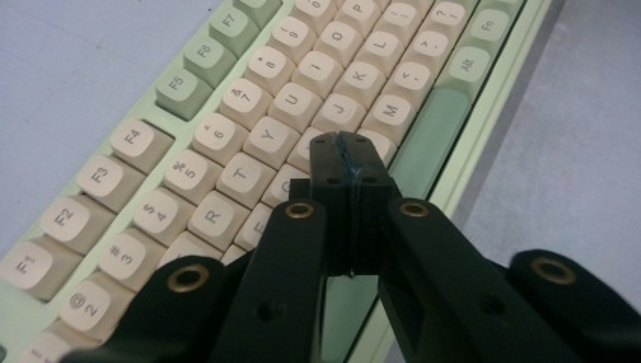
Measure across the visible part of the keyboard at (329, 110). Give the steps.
Physical span ≈ 22.2 cm
Opposite edges: (38, 219), (537, 33)
Span in the image = √((537 - 38)² + (219 - 33)²) = 533 px
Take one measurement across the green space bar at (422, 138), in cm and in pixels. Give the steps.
Physical span ≈ 1.7 cm
Opposite edges: (408, 131), (447, 151)
Span in the image = √((447 - 408)² + (151 - 131)²) = 44 px
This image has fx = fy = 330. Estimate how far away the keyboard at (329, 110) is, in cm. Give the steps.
Depth = focal length · physical span / span in the image = 330 · 22.2 / 533 = 13.7 cm
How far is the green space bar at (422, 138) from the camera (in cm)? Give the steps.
Depth = focal length · physical span / span in the image = 330 · 1.7 / 44 = 12.8 cm
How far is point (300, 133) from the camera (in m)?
0.136
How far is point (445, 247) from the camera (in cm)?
6.6
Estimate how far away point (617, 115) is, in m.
0.152
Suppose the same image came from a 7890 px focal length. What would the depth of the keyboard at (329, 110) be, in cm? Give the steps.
Depth = focal length · physical span / span in the image = 7890 · 22.2 / 533 = 328.6 cm
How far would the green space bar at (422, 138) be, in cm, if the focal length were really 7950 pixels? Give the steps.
Depth = focal length · physical span / span in the image = 7950 · 1.7 / 44 = 307.2 cm
